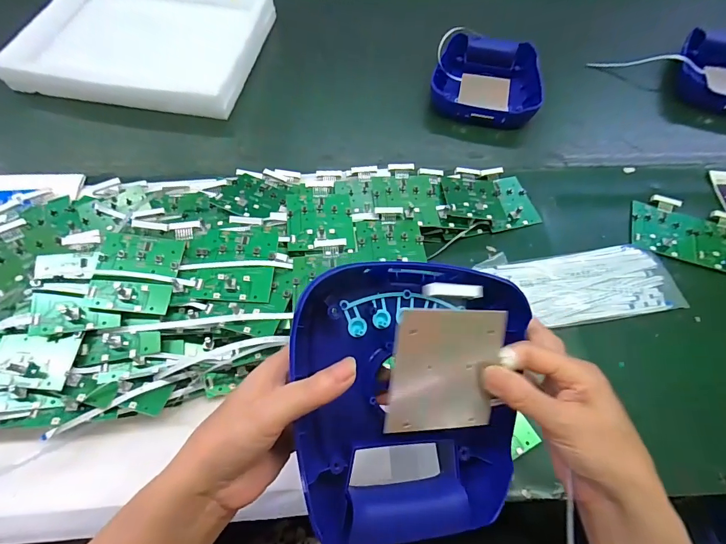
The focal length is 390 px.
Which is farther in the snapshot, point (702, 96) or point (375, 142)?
point (702, 96)

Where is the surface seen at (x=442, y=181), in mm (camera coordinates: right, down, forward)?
(107, -122, 522)

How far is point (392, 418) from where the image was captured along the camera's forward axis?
24.1 centimetres

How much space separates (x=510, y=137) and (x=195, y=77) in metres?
0.54

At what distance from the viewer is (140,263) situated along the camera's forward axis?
38.5cm

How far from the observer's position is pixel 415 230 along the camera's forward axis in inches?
18.13

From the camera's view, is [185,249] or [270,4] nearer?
[185,249]

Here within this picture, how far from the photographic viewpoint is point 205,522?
8.83 inches

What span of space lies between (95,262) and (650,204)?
2.252 feet

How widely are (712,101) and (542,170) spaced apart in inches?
15.56

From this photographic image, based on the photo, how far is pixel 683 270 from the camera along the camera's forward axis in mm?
488

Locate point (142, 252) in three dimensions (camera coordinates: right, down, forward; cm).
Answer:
(-22.0, -1.9, 38.9)

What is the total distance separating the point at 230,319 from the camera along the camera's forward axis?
0.37m

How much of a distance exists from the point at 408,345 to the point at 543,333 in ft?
0.41

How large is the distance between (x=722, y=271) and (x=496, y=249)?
28.0 cm

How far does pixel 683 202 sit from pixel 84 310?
0.74 metres

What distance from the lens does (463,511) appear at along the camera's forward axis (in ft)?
0.85

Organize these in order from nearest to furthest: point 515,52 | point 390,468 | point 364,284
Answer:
point 364,284 → point 390,468 → point 515,52

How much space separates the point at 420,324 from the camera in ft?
0.78

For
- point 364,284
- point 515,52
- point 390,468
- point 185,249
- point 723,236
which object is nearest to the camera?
point 364,284

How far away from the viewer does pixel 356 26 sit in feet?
2.63

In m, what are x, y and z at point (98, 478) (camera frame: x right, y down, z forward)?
(-0.252, 0.197, 0.372)

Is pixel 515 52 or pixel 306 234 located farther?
pixel 515 52
